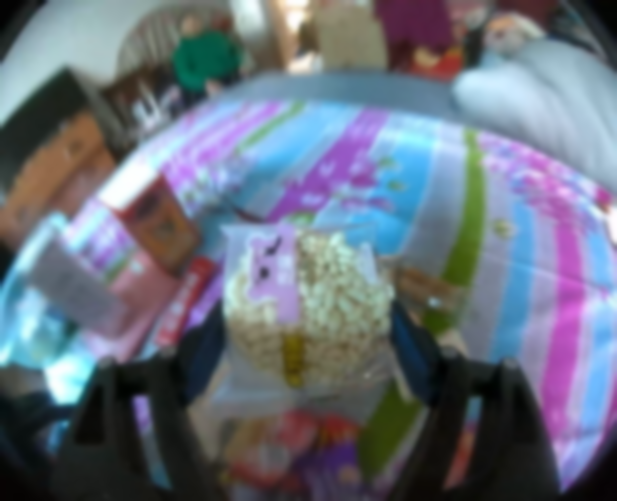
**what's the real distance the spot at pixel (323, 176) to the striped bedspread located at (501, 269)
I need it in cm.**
Around 30.0 cm

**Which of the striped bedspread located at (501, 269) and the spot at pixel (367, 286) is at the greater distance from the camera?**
The striped bedspread located at (501, 269)

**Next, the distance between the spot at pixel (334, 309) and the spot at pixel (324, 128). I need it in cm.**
Around 47.8 cm

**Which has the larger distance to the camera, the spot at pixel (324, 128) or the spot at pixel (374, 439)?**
The spot at pixel (324, 128)

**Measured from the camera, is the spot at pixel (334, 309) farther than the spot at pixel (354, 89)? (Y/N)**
N

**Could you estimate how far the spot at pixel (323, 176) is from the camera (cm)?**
Around 37.2 cm

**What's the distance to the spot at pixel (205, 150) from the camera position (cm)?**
Around 52.4 cm

